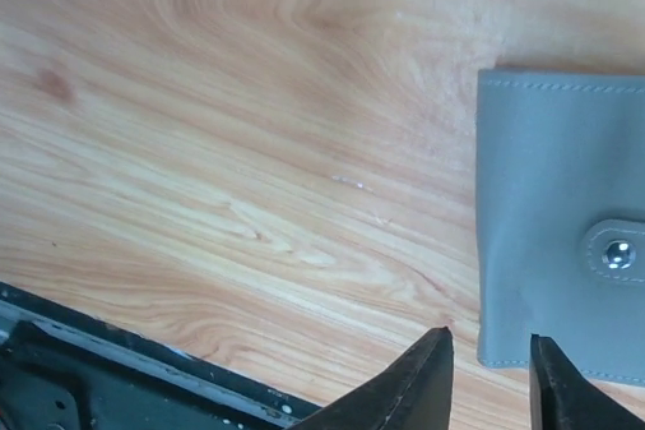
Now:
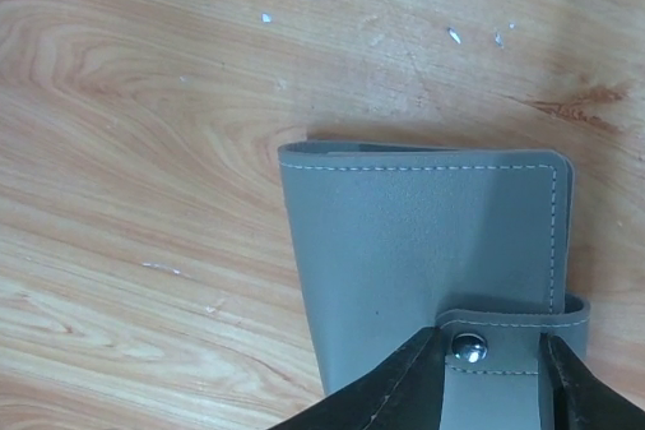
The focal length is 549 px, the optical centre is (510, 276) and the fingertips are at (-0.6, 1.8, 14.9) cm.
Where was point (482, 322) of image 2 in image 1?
[633, 231]
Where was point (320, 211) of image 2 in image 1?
[508, 124]
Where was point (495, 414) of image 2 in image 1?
[634, 318]
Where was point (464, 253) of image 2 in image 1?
[625, 169]
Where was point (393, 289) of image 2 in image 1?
[558, 199]
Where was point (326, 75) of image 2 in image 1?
[521, 13]
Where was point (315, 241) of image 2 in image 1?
[498, 152]
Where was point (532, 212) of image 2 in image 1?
out of view
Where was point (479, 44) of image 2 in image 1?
out of view
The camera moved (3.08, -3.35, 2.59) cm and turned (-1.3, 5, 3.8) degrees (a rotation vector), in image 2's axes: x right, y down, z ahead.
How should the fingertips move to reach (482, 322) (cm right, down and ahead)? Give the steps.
Match in image 1: (633, 231)
Lens distortion: small
With the camera's turn undone = (633, 231) rotated by (1.3, -5, -3.8) degrees = (580, 213)
Disparity in y = 213 - 322 = -109 px
Pixels from centre = 213 - 276 = -63 px
Depth = (focal length × move down - pixels from centre × move ahead) / disparity = (549 × (-3.35) - (-63) × 2.59) / (-109) = (-1839.15 - (-163.17)) / (-109) = -1675.98 / (-109) = 15.4 cm
Right of the camera = (x - centre x) × depth / focal length = (482 - 510) × 15.4 / 549 = -0.8 cm
Down from the camera = (y - centre y) × depth / focal length = (322 - 276) × 15.4 / 549 = 1.3 cm
Offset = (right, down, depth) - fingertips = (-0.8, 1.3, 15.4) - (-0.6, 1.8, 14.9) = (-0.2, -0.5, 0.5) cm
Between the fingers? maybe
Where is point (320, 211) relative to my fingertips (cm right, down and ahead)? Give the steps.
Match in image 1: (508, 124)
Lens distortion: small
With the camera's turn undone = (508, 124) rotated by (1.3, -5, -3.8) degrees = (449, 112)
Disparity in x = 449 - 320 = 129 px
Pixels from centre = 449 - 510 = -61 px
Depth = (focal length × move right - pixels from centre × move ahead) / disparity = (549 × 3.08 - (-61) × 2.59) / 129 = (1690.92 - (-157.99)) / 129 = 1848.91 / 129 = 14.3 cm
Right of the camera = (x - centre x) × depth / focal length = (320 - 510) × 14.3 / 549 = -4.9 cm
Down from the camera = (y - centre y) × depth / focal length = (211 - 276) × 14.3 / 549 = -1.7 cm
Offset = (right, down, depth) - fingertips = (-4.9, -1.7, 14.3) - (-0.6, 1.8, 14.9) = (-4.3, -3.5, -0.6) cm
Between the fingers? no
